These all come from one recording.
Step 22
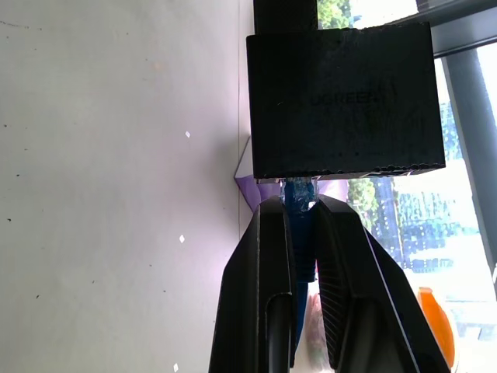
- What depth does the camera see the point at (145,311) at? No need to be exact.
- around 182 mm
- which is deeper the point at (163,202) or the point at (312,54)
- the point at (163,202)
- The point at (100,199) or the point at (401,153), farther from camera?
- the point at (100,199)
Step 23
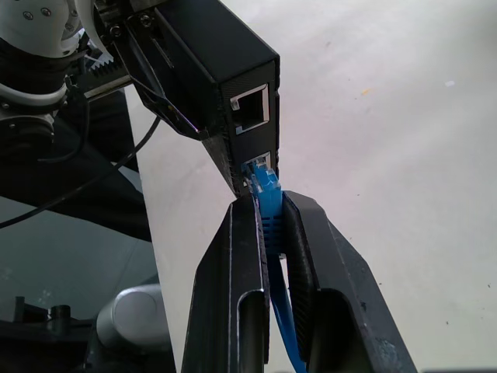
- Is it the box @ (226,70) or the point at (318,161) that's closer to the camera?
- the box @ (226,70)
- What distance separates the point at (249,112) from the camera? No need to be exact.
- around 96 mm
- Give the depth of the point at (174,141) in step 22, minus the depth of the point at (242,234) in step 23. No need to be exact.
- 173 mm
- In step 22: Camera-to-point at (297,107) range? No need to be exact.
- around 80 mm
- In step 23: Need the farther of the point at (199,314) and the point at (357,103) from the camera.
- the point at (357,103)
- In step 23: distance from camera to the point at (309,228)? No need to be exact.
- around 73 mm
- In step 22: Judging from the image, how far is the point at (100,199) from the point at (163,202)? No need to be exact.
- around 54 mm
